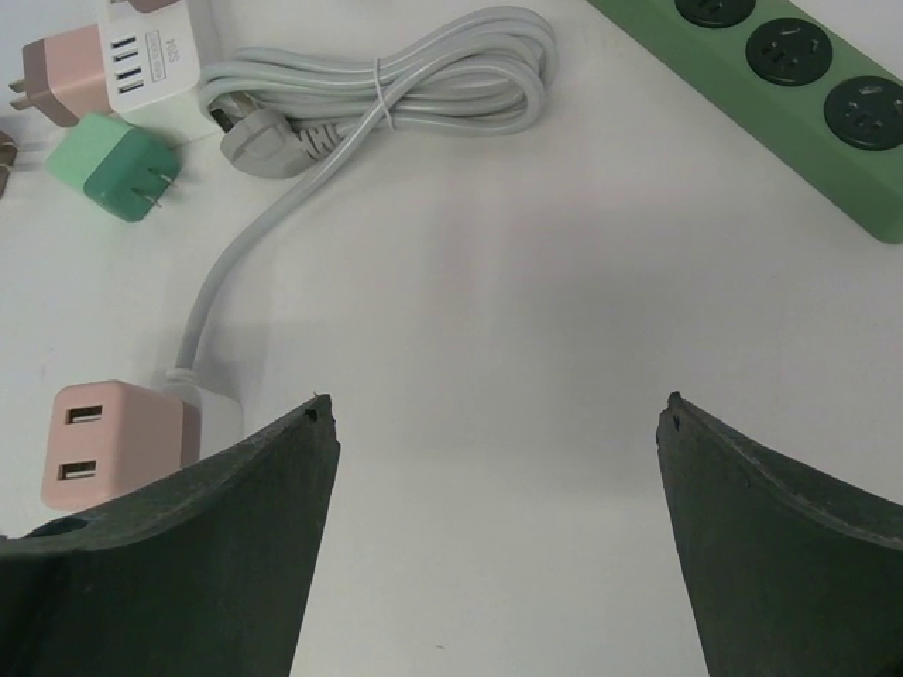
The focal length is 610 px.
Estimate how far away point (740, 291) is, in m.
0.26
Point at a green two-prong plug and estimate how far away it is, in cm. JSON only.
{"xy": [110, 161], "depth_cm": 29.0}
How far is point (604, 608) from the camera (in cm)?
23.0
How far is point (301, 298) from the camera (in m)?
0.28
